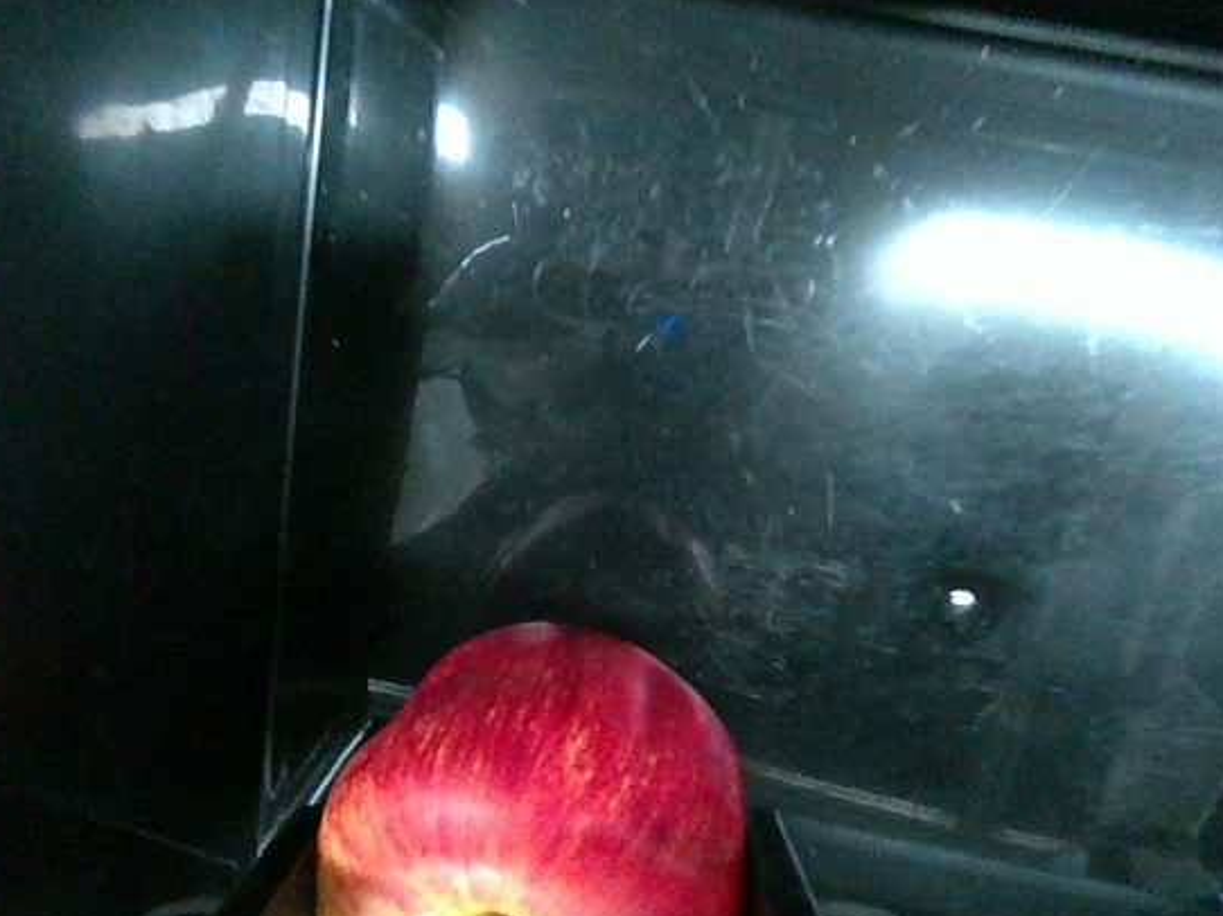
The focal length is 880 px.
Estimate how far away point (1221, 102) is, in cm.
15.4
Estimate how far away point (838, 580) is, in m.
0.19
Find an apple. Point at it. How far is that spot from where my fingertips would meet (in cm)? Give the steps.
Where the fingertips would meet: at (536, 872), depth ~ 16.4 cm
Apple: at (533, 860), depth ~ 12.1 cm
Forward = object depth - fingertip depth = 12.1 - 16.4 = -4.3 cm
Right of the fingertips ~ 0.2 cm
Down from the fingertips ~ -1.8 cm
Straight-line distance = sqrt(forward**2 + right**2 + down**2) = sqrt((-4.3)**2 + 0.2**2 + (-1.8)**2) = 4.7 cm
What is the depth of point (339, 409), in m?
0.19
